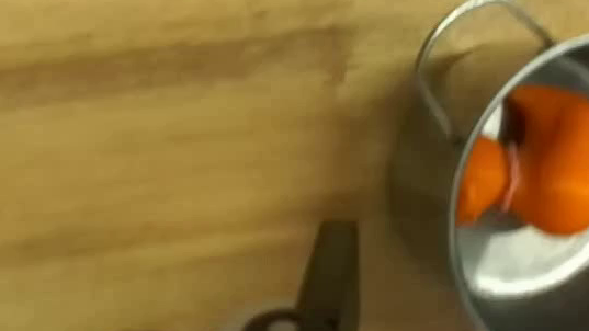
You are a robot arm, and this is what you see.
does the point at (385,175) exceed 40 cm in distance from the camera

nope

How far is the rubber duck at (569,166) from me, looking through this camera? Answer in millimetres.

235 mm

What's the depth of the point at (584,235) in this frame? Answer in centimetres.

27.0 cm

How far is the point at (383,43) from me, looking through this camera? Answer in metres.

0.252 m

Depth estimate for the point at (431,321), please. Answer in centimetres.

27.0 cm

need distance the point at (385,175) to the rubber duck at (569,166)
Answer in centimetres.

5.9 cm

